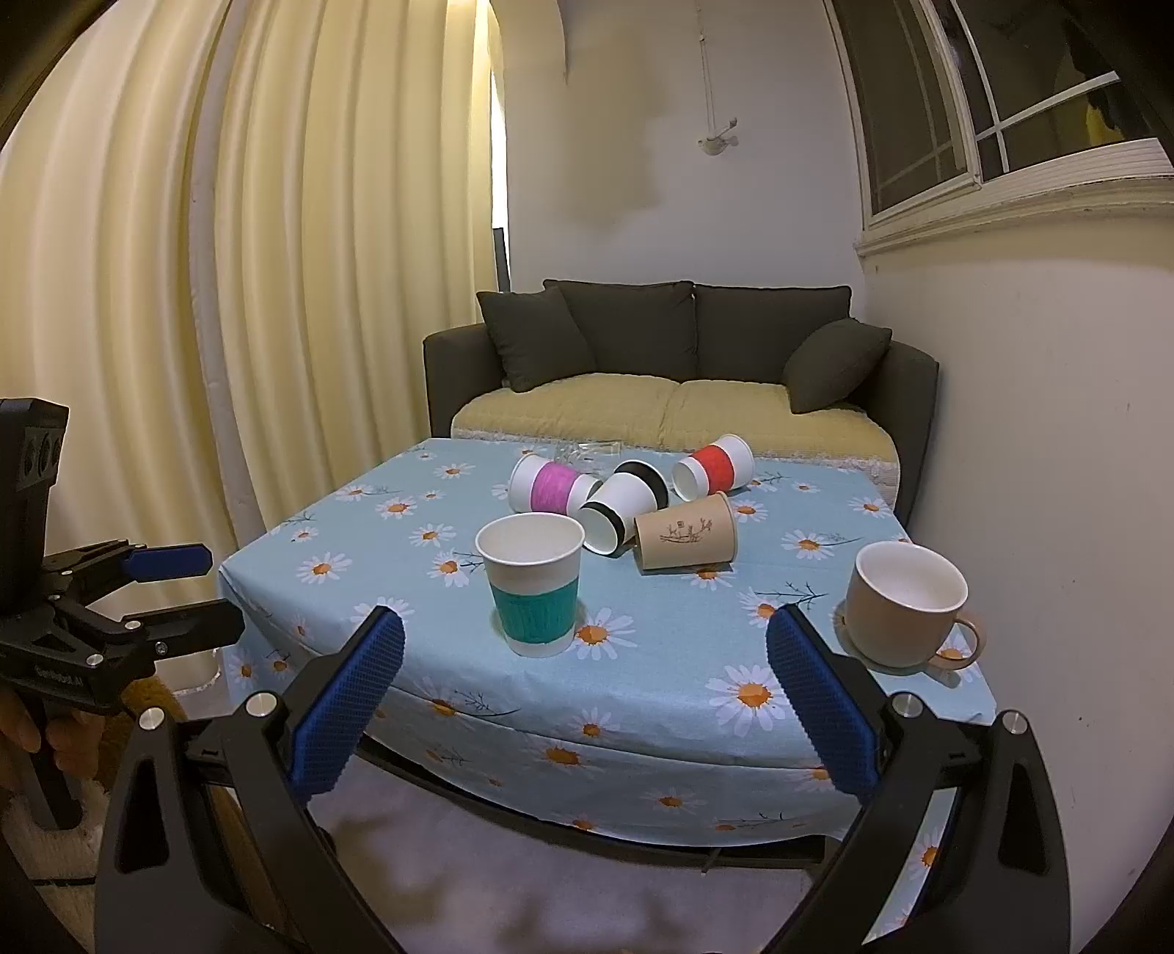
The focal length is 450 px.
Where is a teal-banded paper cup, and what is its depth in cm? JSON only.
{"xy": [532, 551], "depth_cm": 30.6}
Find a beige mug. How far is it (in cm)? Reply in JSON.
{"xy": [915, 607], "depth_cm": 23.2}
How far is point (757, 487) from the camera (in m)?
0.586
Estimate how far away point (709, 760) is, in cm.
26.3
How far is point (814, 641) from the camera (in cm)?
9.2
